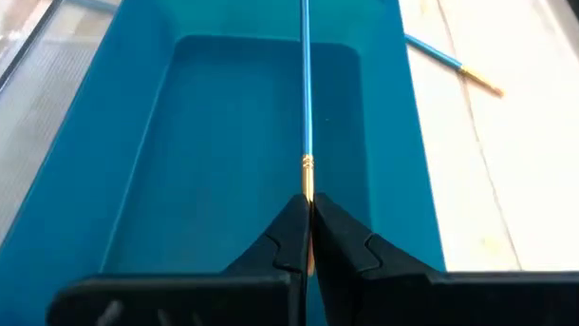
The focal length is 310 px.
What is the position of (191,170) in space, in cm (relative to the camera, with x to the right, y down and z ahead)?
(-6.9, 0.5, 21.8)

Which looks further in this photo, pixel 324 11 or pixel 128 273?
pixel 324 11

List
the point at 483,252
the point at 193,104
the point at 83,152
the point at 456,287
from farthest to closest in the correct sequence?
1. the point at 193,104
2. the point at 483,252
3. the point at 83,152
4. the point at 456,287

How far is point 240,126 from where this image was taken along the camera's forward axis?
23.6 cm

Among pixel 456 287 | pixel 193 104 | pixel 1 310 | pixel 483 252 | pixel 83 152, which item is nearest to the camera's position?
pixel 456 287

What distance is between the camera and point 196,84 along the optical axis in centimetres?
25.3

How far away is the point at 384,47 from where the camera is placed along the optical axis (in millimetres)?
220

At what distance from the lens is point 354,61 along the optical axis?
267mm

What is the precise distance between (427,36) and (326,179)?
0.18 metres

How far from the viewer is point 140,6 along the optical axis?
0.693ft

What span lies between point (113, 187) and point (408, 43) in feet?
0.90

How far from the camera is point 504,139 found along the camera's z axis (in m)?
0.24

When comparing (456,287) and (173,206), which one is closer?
(456,287)

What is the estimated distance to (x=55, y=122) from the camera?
0.23 metres

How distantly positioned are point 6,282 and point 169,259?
3.04 inches

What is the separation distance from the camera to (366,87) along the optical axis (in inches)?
9.79

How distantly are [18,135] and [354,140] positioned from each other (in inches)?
9.81

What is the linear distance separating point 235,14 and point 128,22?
3.56 inches

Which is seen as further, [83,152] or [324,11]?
[324,11]

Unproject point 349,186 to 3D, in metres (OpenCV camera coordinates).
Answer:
(0.042, 0.016, 0.216)

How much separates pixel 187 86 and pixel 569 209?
0.973ft

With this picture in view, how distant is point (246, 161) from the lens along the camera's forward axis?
0.22m

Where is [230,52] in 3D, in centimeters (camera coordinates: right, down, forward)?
(-5.2, -9.7, 26.9)
